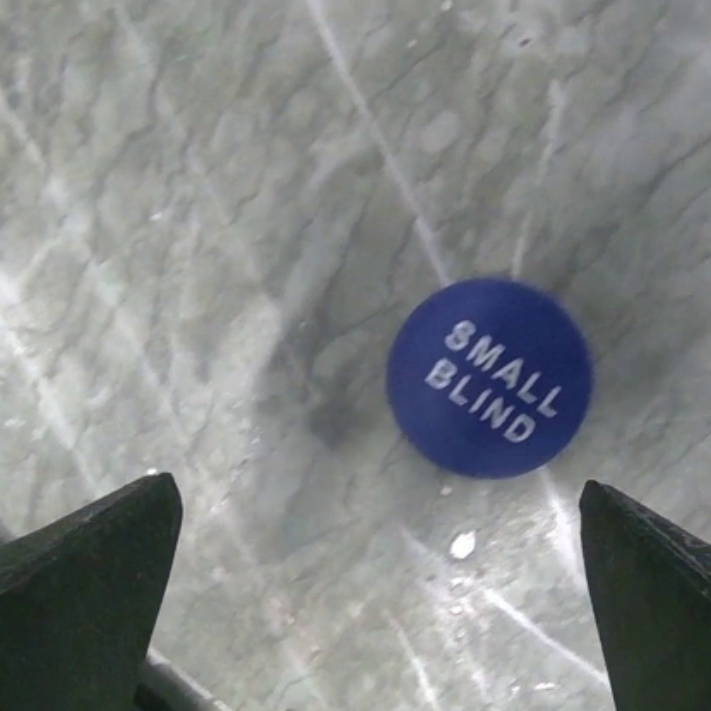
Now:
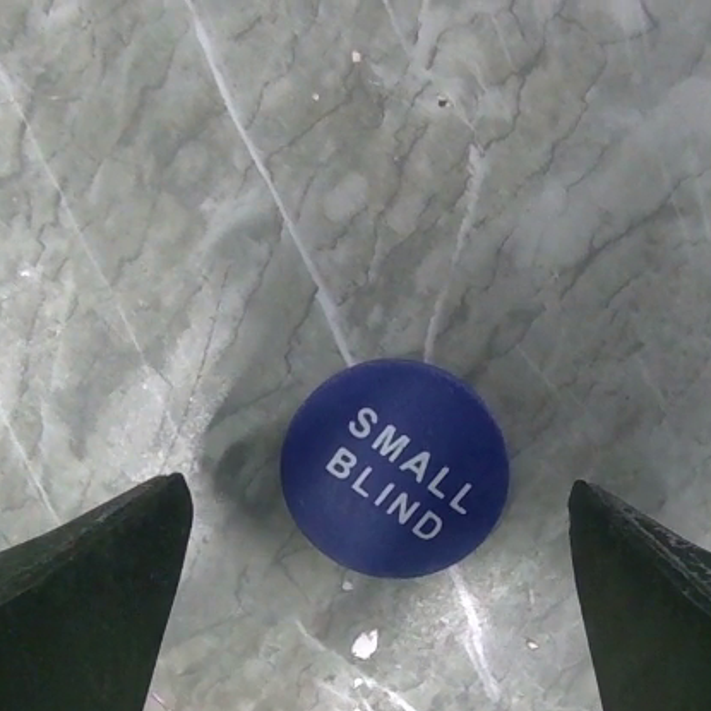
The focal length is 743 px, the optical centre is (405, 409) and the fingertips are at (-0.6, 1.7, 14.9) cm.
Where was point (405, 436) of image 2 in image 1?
[499, 345]
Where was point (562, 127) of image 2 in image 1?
[633, 58]
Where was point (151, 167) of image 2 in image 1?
[267, 114]
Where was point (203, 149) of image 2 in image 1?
[312, 96]
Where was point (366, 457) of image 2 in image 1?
[463, 367]
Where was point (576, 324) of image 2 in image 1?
[651, 237]
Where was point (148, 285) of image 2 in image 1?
[264, 221]
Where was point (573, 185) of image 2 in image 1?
[644, 110]
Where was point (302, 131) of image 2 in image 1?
[400, 74]
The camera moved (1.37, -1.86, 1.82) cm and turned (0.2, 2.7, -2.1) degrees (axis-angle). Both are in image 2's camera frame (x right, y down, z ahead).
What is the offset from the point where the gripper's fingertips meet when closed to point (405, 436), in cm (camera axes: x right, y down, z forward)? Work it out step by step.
Match in image 1: (499, 345)
Lens distortion: small
With the camera's turn undone = (499, 345) rotated by (-0.2, -2.7, 2.1) degrees = (466, 351)
Shift in y = 351 − 436 = -85 px
Pixels from centre = 351 − 409 = -58 px
Depth = (focal length × move down − pixels from centre × move ahead) / shift = (743 × (-1.86) − (-58) × 1.82) / (-85) = (-1381.98 − (-105.56)) / (-85) = -1276.42 / (-85) = 15.0 cm
Right of the camera = (x − centre x) × depth / focal length = (405 − 405) × 15.0 / 743 = 0.0 cm
Down from the camera = (y − centre y) × depth / focal length = (436 − 409) × 15.0 / 743 = 0.5 cm
From the fingertips = (right, down, depth) − fingertips = (0.0, 0.5, 15.0) − (-0.6, 1.7, 14.9) = (0.6, -1.2, 0.1) cm
Would the fingertips close on that exact spot? maybe
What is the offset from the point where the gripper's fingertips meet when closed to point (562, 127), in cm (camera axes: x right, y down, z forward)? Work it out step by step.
Match in image 1: (633, 58)
Lens distortion: small
With the camera's turn undone = (633, 58) rotated by (-0.2, -2.7, 2.1) degrees = (607, 74)
Shift in y = 74 − 127 = -53 px
Pixels from centre = 74 − 409 = -335 px
Depth = (focal length × move down − pixels from centre × move ahead) / shift = (743 × (-1.86) − (-335) × 1.82) / (-53) = (-1381.98 − (-609.7)) / (-53) = -772.28 / (-53) = 14.6 cm
Right of the camera = (x − centre x) × depth / focal length = (562 − 405) × 14.6 / 743 = 3.1 cm
Down from the camera = (y − centre y) × depth / focal length = (127 − 409) × 14.6 / 743 = -5.5 cm
From the fingertips = (right, down, depth) − fingertips = (3.1, -5.5, 14.6) − (-0.6, 1.7, 14.9) = (3.7, -7.2, -0.3) cm
Would the fingertips close on that exact spot? no
